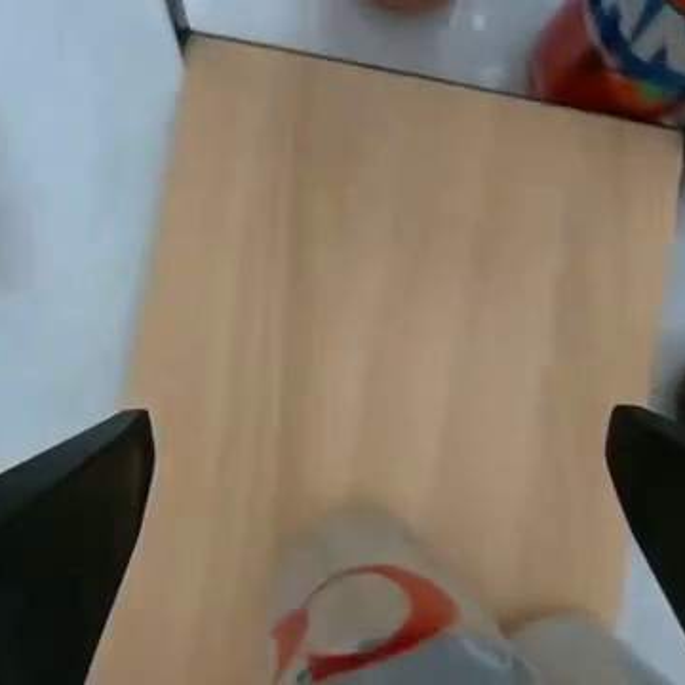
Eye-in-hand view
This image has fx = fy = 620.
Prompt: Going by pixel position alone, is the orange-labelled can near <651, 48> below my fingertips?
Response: no

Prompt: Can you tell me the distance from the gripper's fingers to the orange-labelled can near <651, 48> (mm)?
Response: approximately 177 mm

